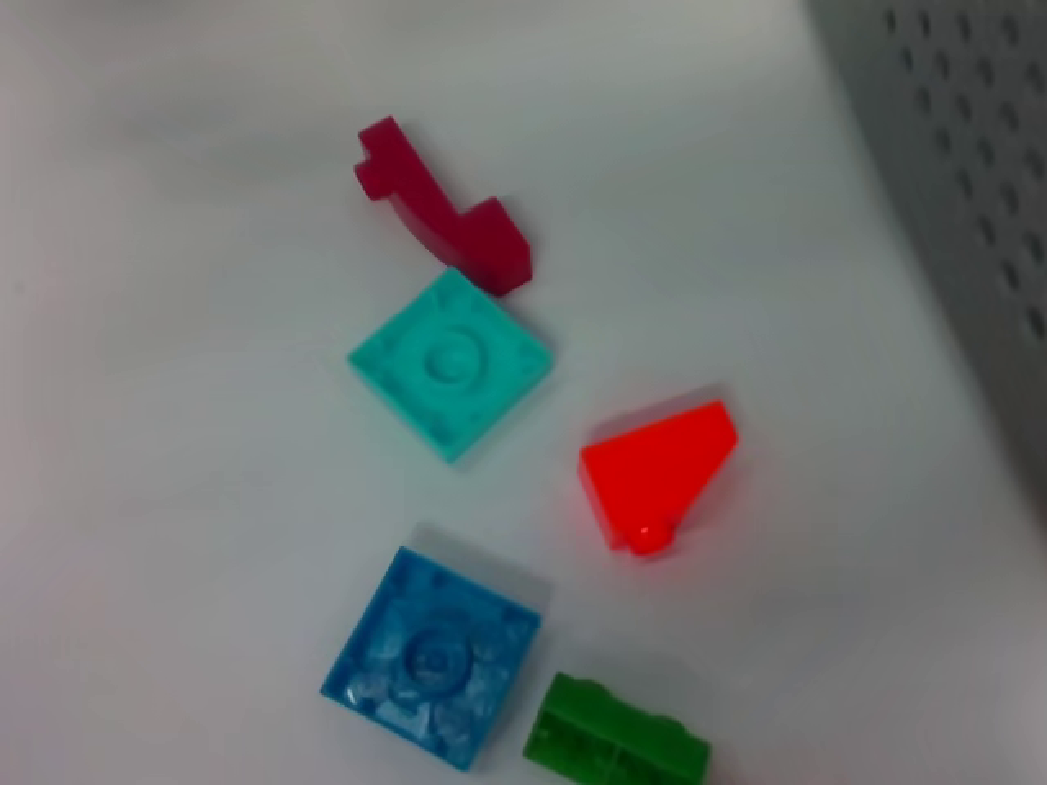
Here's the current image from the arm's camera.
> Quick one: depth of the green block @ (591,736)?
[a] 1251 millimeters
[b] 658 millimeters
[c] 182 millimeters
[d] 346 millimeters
c
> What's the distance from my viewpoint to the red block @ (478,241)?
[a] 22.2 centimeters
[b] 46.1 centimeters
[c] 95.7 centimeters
a
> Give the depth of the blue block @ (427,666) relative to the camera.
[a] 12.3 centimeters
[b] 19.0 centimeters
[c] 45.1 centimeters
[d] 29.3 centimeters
b
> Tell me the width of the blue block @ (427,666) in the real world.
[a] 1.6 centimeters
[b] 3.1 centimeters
b
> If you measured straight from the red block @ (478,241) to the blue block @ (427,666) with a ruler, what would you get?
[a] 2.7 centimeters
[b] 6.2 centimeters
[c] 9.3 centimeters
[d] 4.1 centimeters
c
